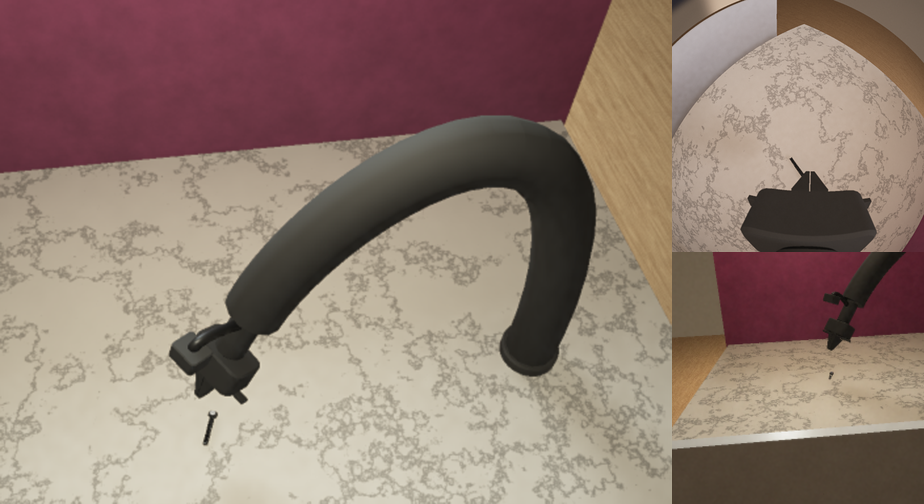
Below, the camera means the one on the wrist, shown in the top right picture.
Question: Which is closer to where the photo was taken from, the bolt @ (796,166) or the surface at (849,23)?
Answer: the bolt @ (796,166)

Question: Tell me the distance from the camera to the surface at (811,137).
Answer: 245 millimetres

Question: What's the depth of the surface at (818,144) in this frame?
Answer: 242 millimetres

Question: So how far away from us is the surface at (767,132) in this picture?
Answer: 242 millimetres

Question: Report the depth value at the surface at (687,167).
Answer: 201 millimetres

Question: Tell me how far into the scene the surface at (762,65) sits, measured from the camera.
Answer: 291 millimetres

